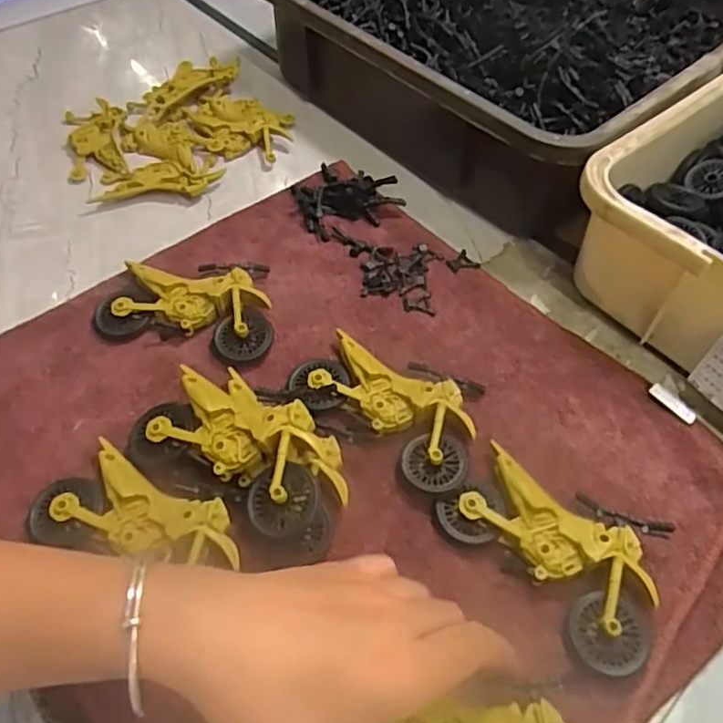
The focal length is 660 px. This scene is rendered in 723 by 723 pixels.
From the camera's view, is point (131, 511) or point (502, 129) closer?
point (131, 511)

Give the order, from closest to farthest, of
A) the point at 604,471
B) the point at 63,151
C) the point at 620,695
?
the point at 620,695 < the point at 604,471 < the point at 63,151

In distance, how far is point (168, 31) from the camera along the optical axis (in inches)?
26.66

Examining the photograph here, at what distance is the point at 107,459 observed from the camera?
0.36 metres

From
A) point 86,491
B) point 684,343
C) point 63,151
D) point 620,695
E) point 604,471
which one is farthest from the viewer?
point 63,151

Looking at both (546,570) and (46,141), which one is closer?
(546,570)

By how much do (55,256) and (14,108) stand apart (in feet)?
0.64

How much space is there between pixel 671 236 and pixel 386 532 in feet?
0.75

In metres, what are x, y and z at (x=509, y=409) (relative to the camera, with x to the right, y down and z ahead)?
(0.090, 0.028, 0.413)

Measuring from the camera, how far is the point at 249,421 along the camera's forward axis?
1.176 feet

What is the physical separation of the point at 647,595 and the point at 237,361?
9.98 inches

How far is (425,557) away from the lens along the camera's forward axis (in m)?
0.36

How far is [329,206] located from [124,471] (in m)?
0.25

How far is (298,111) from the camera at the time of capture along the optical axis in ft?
1.93

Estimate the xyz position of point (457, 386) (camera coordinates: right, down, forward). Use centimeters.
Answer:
(5.6, 1.3, 39.9)

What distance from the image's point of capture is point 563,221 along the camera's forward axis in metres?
0.49

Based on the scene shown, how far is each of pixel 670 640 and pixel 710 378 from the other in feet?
0.49

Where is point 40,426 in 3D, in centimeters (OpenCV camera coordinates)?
(-18.7, 3.6, 38.8)

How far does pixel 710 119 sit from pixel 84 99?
520 mm

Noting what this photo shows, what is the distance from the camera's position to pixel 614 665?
0.33 meters

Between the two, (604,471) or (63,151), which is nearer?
(604,471)

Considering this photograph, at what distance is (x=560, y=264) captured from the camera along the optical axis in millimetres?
493

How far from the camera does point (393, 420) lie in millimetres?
391
